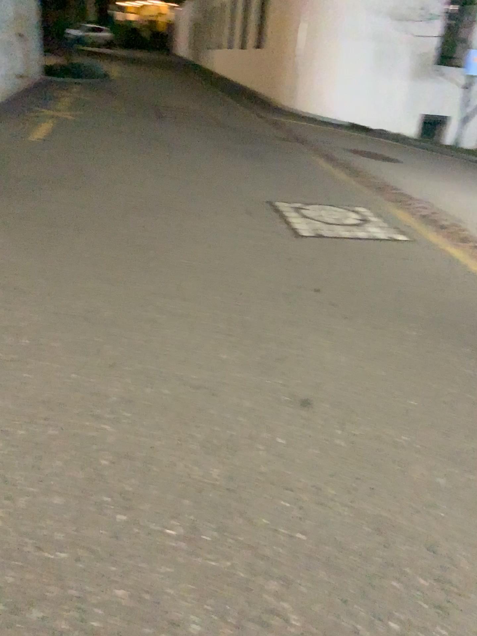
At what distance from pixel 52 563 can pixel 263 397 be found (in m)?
1.13

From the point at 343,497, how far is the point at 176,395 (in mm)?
820

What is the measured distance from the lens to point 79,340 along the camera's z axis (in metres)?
2.57

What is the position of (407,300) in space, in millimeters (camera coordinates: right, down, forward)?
(1158, -71, 3600)

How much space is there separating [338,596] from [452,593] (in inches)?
14.0

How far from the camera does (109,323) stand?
2.77 metres

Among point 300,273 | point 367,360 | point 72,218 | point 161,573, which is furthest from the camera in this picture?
point 72,218

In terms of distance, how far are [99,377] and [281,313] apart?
124 centimetres

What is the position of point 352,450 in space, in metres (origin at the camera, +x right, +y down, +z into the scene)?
(0.46, 0.56, 2.13)

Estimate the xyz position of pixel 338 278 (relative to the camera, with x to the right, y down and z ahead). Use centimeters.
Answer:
(72, -24, 379)

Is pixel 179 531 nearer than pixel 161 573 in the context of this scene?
No

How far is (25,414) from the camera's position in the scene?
205 centimetres

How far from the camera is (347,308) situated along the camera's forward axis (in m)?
3.36

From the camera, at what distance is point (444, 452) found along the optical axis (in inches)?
86.4

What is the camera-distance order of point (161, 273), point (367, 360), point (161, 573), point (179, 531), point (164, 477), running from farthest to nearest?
1. point (161, 273)
2. point (367, 360)
3. point (164, 477)
4. point (179, 531)
5. point (161, 573)

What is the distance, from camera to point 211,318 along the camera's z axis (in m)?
2.99

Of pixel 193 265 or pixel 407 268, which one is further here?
pixel 407 268

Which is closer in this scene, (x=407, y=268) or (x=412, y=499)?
(x=412, y=499)

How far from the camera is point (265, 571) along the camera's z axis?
158 cm

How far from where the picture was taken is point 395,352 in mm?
2914

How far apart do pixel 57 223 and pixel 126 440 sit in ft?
8.15

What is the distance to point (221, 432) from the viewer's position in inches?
83.4

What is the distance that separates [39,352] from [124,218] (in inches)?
82.3
